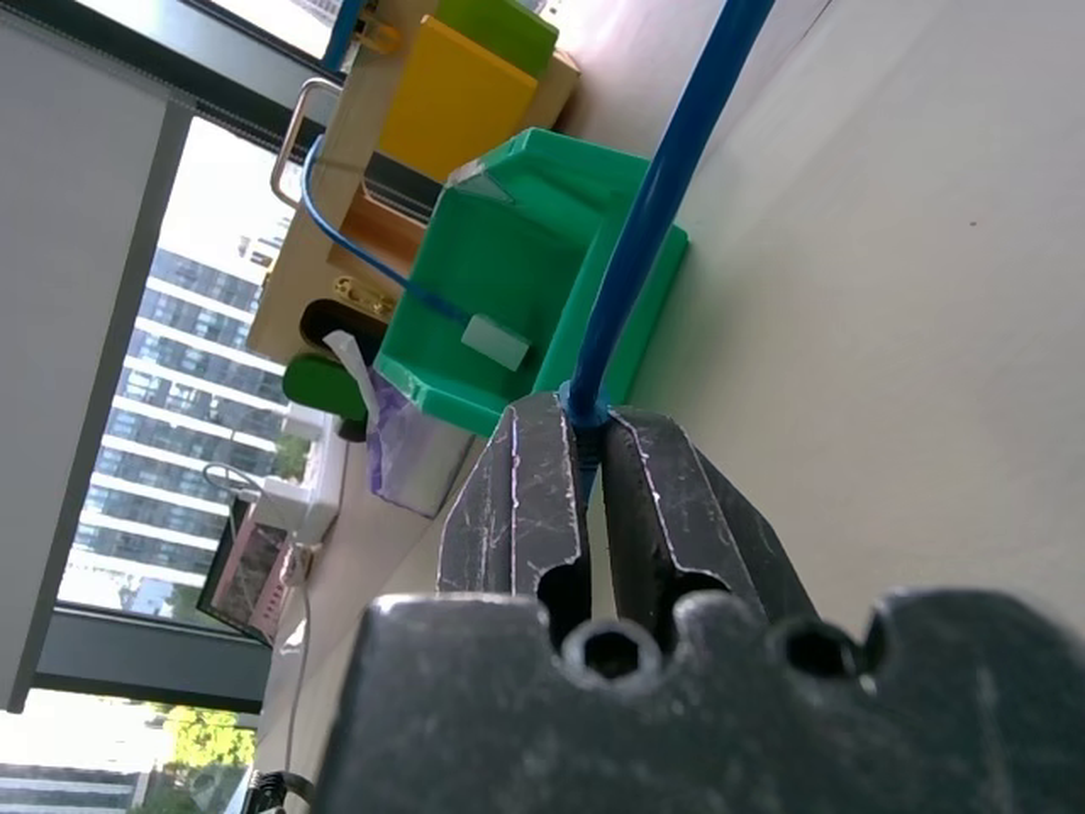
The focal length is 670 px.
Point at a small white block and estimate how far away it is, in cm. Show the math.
Pixel: (484, 334)
Opposite edges: (468, 327), (523, 357)
Size in the image = √((523 − 468)² + (357 − 327)²) = 63 px
Actual size ≈ 3.3 cm
Depth = focal length × actual size / size in the image = 670 × 3.3 / 63 = 35.1 cm
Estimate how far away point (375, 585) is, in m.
0.485
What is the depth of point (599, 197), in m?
0.274
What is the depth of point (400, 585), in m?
0.440
